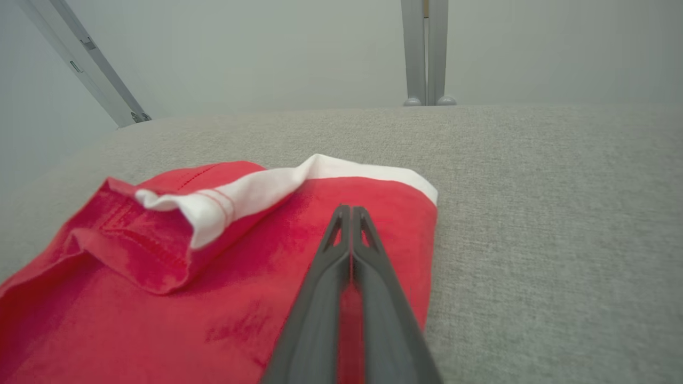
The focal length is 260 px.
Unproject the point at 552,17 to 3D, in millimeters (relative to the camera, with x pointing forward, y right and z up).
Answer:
(392, 327, 270)

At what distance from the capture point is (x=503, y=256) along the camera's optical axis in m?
0.128

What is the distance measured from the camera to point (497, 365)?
9.7cm

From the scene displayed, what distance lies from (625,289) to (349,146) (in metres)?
0.188

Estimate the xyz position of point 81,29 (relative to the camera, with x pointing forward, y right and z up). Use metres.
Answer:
(0.760, -0.792, 0.499)

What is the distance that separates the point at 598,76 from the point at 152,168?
0.667 metres

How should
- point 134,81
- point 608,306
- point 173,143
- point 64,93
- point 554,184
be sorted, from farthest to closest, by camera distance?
1. point 134,81
2. point 64,93
3. point 173,143
4. point 554,184
5. point 608,306

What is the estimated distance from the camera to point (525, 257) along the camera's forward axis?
0.410 feet

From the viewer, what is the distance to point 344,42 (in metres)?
0.536

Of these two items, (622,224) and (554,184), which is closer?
(622,224)

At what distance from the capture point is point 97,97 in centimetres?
80.6

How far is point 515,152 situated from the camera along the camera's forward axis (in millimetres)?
185

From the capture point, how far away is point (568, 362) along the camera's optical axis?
0.093 metres

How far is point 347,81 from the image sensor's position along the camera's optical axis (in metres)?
0.593

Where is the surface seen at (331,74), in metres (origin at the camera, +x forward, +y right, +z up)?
(0.596, -0.022, 0.266)

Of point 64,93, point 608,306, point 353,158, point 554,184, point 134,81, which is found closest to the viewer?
point 608,306

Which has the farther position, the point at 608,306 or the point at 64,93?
the point at 64,93

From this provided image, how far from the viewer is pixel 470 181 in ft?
0.558

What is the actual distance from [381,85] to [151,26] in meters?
0.631

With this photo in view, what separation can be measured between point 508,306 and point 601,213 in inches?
3.13

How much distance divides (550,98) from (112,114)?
120.2cm

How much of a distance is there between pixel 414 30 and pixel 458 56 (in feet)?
0.305

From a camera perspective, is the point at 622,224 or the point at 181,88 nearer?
the point at 622,224
